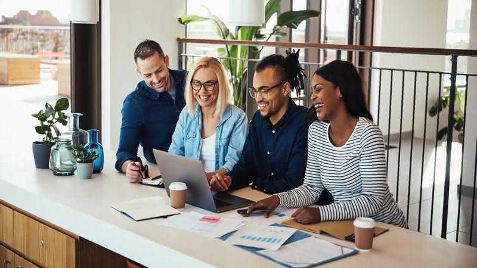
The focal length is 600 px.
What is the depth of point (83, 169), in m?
2.611
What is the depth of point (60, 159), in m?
2.660
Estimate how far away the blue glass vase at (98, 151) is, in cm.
271.3
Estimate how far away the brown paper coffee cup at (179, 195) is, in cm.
220.3
